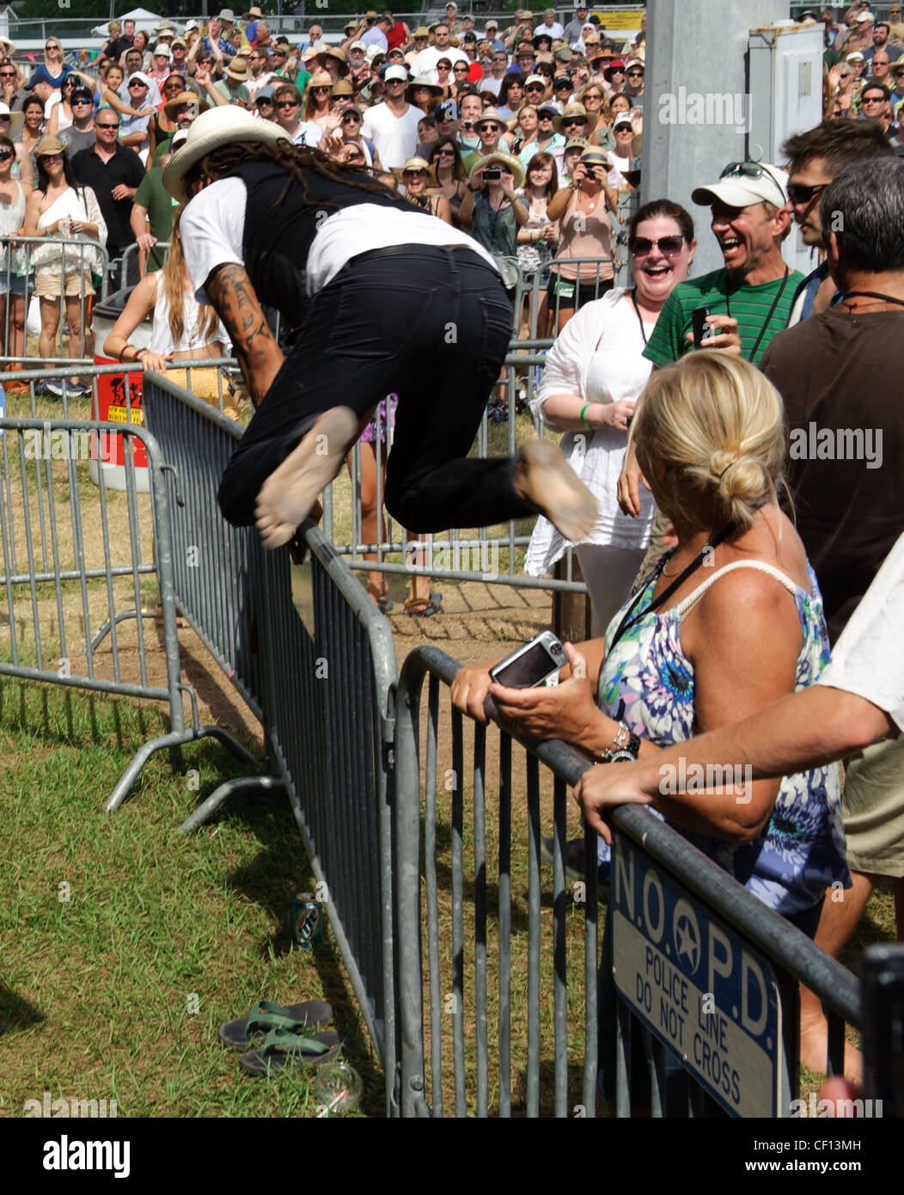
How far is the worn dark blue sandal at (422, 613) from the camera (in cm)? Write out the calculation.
Edges: (402, 613), (442, 595)
True size ≈ 23.9 cm
Apparent size = √((442 − 402)² + (613 − 595)²) = 44 px
Focal length ≈ 1380 px
Distance = focal length × true size / apparent size = 1380 × 23.9 / 44 = 749.6 cm
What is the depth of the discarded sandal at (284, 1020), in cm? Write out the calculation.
Edges: (218, 1036), (330, 1004)
True size ≈ 31.1 cm
Apparent size = √((330 − 218)² + (1036 − 1004)²) = 116 px
Distance = focal length × true size / apparent size = 1380 × 31.1 / 116 = 370.0 cm
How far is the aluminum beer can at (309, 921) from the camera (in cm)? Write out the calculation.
Edges: (307, 892), (307, 949)
True size ≈ 17.0 cm
Apparent size = 949 − 892 = 57 px
Distance = focal length × true size / apparent size = 1380 × 17.0 / 57 = 411.6 cm
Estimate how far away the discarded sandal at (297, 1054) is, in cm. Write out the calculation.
Edges: (240, 1061), (340, 1040)
True size ≈ 26.4 cm
Apparent size = √((340 − 240)² + (1061 − 1040)²) = 102 px
Distance = focal length × true size / apparent size = 1380 × 26.4 / 102 = 357.2 cm
